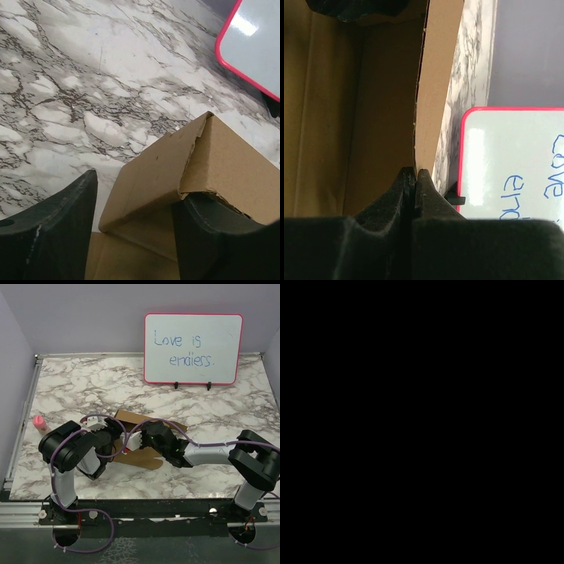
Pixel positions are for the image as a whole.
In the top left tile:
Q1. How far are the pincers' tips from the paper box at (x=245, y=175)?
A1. around 2.5 inches

